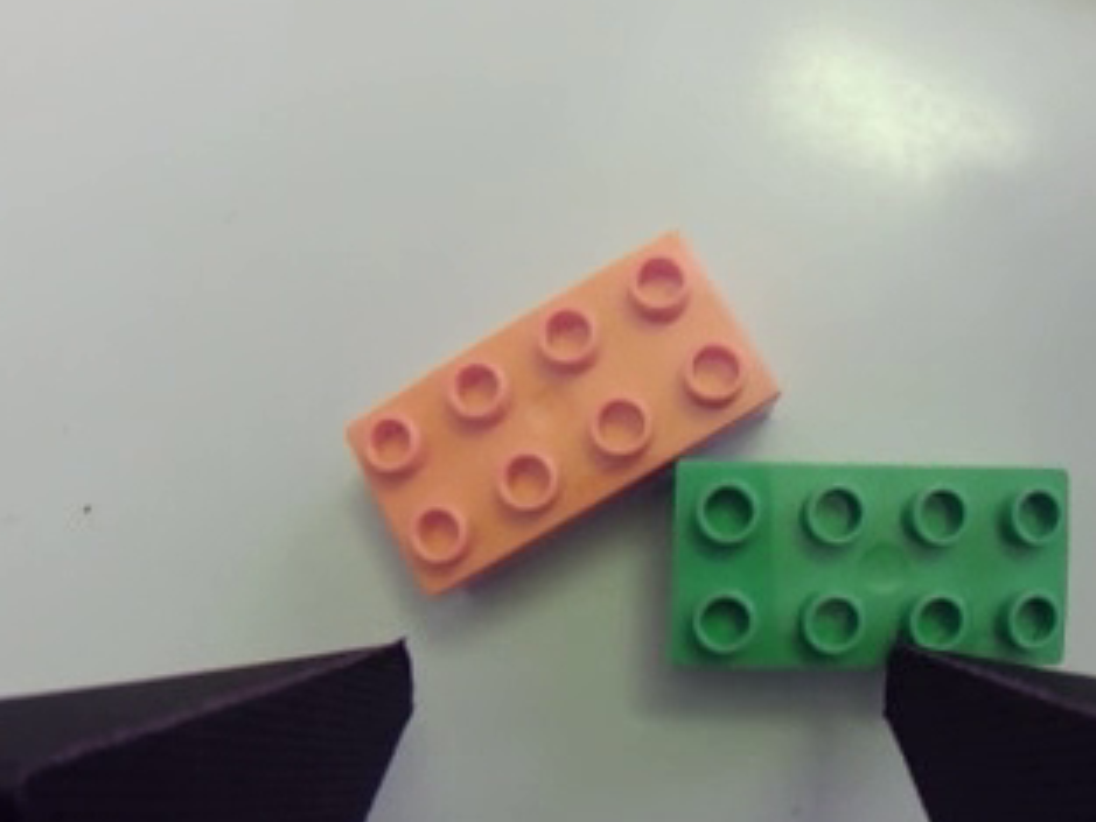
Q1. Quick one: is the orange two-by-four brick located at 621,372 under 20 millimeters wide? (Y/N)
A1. N.

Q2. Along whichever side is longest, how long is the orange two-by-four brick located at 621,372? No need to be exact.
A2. 62 millimeters.

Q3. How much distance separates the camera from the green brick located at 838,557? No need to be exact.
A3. 114 millimeters.

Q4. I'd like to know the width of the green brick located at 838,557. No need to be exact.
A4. 30 millimeters.

